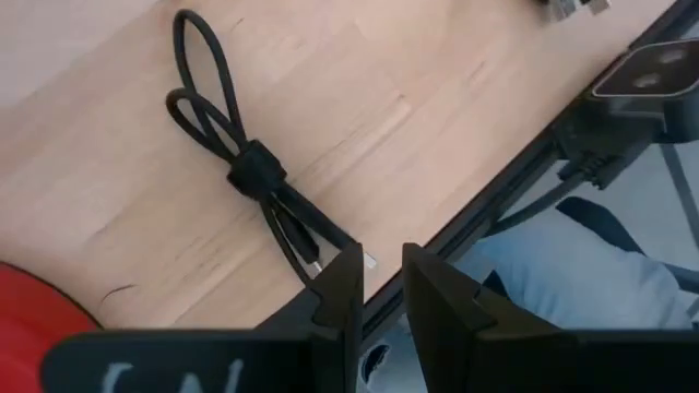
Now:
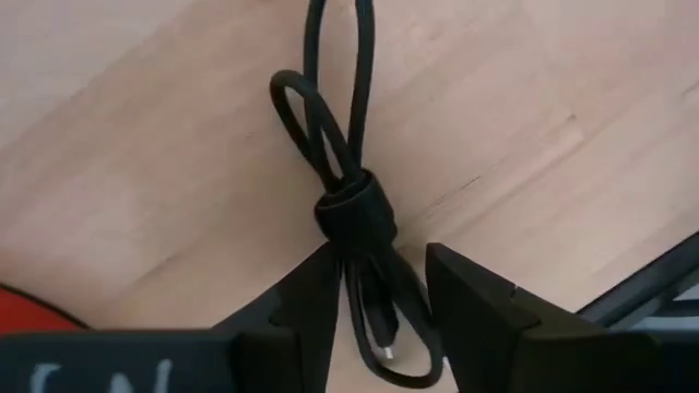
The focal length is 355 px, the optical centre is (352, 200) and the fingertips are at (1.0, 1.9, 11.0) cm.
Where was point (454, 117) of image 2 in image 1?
[321, 100]
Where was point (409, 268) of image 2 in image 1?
[310, 204]
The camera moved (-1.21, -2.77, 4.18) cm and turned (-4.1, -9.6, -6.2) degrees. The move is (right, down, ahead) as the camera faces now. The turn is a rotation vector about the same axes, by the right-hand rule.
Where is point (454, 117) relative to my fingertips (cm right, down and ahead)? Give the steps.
Match in image 1: (321, 100)
Lens distortion: small
With the camera's turn undone = (321, 100) rotated by (4.1, 9.6, 6.2) degrees = (393, 72)
Parallax in x = 393 - 454 = -61 px
Pixels from centre = 393 - 352 = 41 px
Depth = (focal length × move right - pixels from centre × move ahead) / parallax = (355 × (-1.21) - 41 × 4.18) / (-61) = (-429.55 - 171.38) / (-61) = -600.93 / (-61) = 9.9 cm
Right of the camera = (x - centre x) × depth / focal length = (454 - 352) × 9.9 / 355 = 2.8 cm
Down from the camera = (y - centre y) × depth / focal length = (117 - 200) × 9.9 / 355 = -2.3 cm
Offset = (right, down, depth) - fingertips = (2.8, -2.3, 9.9) - (1.0, 1.9, 11.0) = (1.8, -4.2, -1.1) cm
Between the fingers? no
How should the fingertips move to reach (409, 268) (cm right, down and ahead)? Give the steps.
Match in image 1: (310, 204)
Lens distortion: small
With the camera's turn undone = (310, 204) rotated by (4.1, 9.6, 6.2) degrees = (371, 177)
Parallax in y = 177 - 268 = -91 px
Pixels from centre = 177 - 200 = -23 px
Depth = (focal length × move down - pixels from centre × move ahead) / parallax = (355 × (-2.77) - (-23) × 4.18) / (-91) = (-983.35 - (-96.14)) / (-91) = -887.21 / (-91) = 9.7 cm
Right of the camera = (x - centre x) × depth / focal length = (409 - 352) × 9.7 / 355 = 1.6 cm
Down from the camera = (y - centre y) × depth / focal length = (268 - 200) × 9.7 / 355 = 1.9 cm
Offset = (right, down, depth) - fingertips = (1.6, 1.9, 9.7) - (1.0, 1.9, 11.0) = (0.6, 0.0, -1.3) cm
Between the fingers? yes
